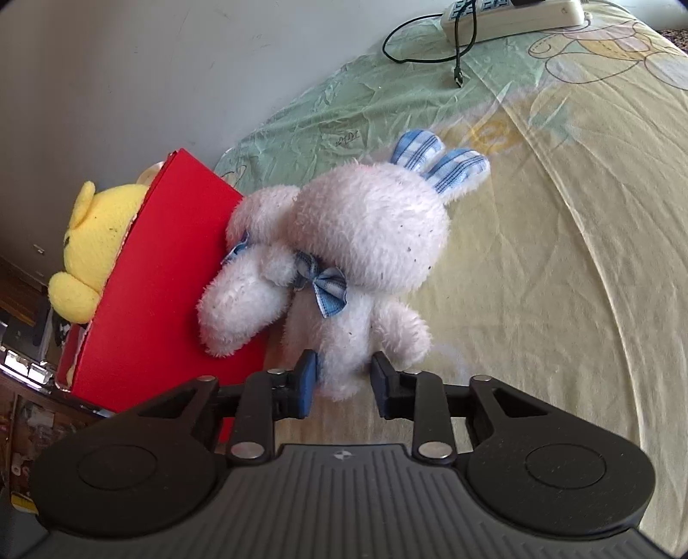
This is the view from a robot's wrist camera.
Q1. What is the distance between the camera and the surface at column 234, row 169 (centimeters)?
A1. Approximately 52.3 cm.

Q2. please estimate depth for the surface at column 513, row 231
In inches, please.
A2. Somewhere near 5.9 in.

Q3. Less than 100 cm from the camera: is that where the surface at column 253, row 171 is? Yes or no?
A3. Yes.

